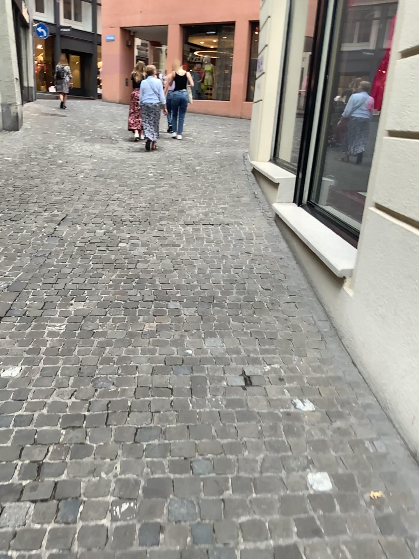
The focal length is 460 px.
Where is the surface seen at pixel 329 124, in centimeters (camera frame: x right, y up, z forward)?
(122, 151, 466)

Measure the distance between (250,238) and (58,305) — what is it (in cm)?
211

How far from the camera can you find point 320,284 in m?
3.46

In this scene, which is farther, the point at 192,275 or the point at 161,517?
the point at 192,275

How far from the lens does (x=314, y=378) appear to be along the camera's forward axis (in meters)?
2.48

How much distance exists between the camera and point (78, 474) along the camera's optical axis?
69.1 inches

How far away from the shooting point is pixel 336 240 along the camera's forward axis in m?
3.49

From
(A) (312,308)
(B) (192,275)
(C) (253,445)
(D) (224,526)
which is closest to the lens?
(D) (224,526)

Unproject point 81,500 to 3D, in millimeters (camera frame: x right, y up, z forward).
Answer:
(-456, -809, 1641)

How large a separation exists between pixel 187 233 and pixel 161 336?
6.48ft

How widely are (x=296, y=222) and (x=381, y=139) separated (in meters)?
1.89

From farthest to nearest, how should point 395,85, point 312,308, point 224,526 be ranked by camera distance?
1. point 312,308
2. point 395,85
3. point 224,526

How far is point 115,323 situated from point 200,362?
2.27 feet

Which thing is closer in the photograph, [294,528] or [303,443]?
[294,528]

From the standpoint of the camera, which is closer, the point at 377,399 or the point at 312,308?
the point at 377,399

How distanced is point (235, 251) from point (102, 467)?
2705 mm

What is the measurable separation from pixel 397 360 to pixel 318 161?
9.94 ft

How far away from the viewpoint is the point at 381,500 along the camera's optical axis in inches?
67.0

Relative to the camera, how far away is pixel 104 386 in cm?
231

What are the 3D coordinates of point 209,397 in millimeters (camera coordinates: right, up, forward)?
(4, -611, 2266)

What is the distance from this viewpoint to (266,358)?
2645mm

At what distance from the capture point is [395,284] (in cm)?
222

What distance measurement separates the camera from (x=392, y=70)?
7.53 feet
